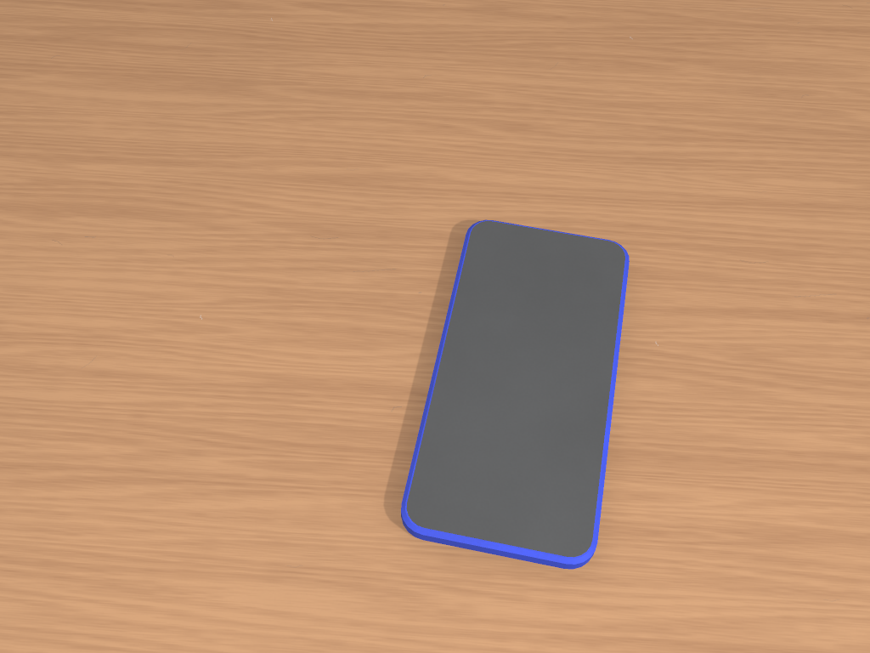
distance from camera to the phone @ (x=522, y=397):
35 cm.
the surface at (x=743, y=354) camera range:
37 cm.
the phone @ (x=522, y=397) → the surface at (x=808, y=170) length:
19 cm.
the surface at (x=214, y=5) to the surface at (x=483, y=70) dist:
15 cm.
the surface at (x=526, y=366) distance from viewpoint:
35 cm.
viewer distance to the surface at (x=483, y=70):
46 cm.
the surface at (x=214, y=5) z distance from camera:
48 cm.
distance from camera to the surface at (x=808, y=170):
42 cm.
